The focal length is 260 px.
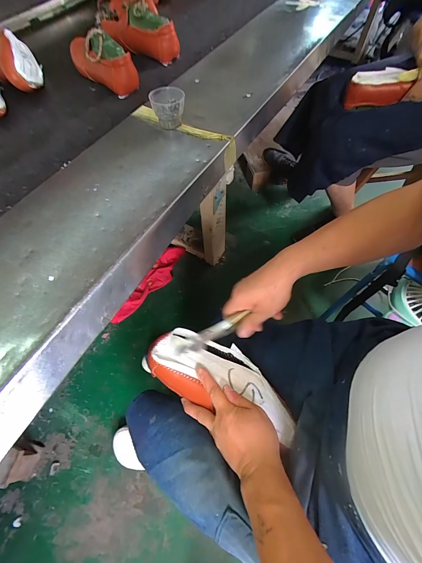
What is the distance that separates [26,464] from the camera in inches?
31.46

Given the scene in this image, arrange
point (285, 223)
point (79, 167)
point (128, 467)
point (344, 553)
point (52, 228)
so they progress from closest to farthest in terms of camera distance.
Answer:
point (344, 553) < point (52, 228) < point (79, 167) < point (128, 467) < point (285, 223)

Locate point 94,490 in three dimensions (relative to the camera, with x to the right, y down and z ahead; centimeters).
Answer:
(-35.5, 63.9, 80.8)

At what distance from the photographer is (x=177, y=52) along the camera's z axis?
28.23 inches

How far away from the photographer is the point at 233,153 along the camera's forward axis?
19.94 inches

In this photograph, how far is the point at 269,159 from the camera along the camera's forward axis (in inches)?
50.40

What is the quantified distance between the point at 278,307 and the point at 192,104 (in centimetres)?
56.5

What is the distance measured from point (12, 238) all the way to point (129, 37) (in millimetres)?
693

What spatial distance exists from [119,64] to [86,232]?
0.47 metres

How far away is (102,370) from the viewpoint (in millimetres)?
982

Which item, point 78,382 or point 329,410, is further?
point 78,382

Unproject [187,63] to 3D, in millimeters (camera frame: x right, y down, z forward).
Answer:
(-72, -659, 802)

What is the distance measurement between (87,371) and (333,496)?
894 millimetres

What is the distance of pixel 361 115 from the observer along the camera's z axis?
2.628 ft

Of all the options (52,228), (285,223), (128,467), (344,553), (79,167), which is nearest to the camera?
(344,553)

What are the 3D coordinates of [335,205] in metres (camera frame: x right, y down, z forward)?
(0.512, -0.312, 1.091)

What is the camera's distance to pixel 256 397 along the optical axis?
41.3cm

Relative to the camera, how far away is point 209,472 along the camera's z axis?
0.37 metres

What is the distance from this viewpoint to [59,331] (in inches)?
12.64

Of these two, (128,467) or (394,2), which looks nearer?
(128,467)

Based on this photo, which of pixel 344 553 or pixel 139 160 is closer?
pixel 344 553

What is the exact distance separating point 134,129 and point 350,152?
67.9 cm

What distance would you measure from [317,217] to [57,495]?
142.8 cm
